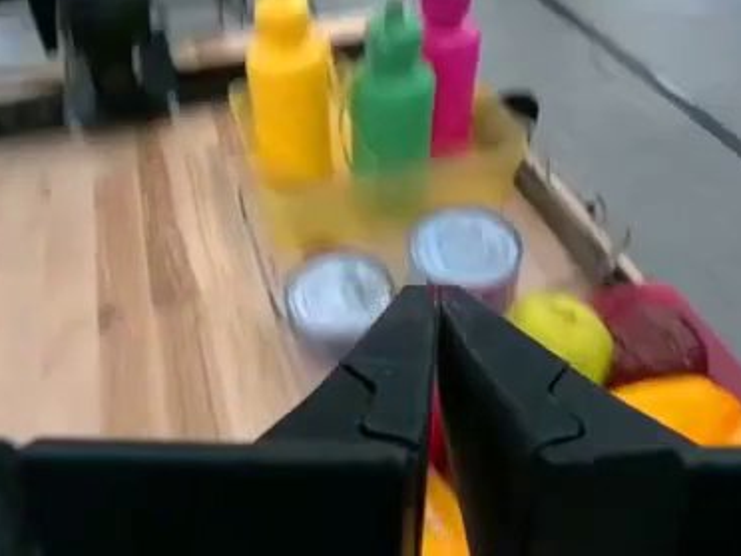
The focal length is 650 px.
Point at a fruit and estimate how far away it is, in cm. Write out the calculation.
Location: (554, 317)
Edge pixels: (522, 295), (610, 358)
Size in pixels = sqrt((610 - 522)^2 + (358 - 295)^2) = 108 px
Physical size: about 6.2 cm
Distance from the camera = focal length * physical size / size in pixels = 650 * 6.2 / 108 = 37.3 cm
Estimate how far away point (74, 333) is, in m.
0.51
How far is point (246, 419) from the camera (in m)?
0.46
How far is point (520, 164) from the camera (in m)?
0.65
